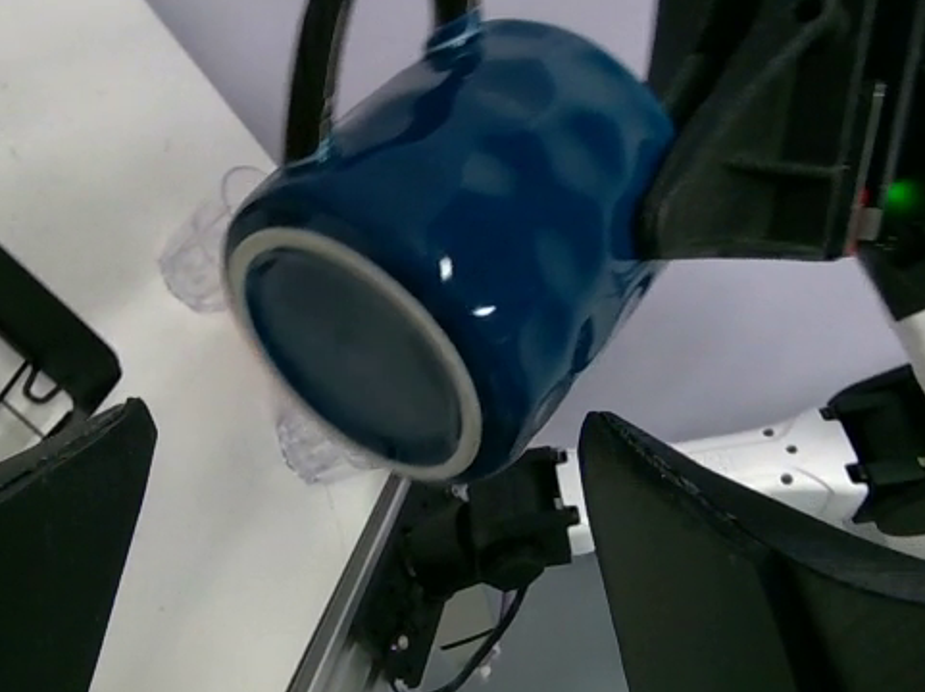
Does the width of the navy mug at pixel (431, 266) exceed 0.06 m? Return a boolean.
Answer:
True
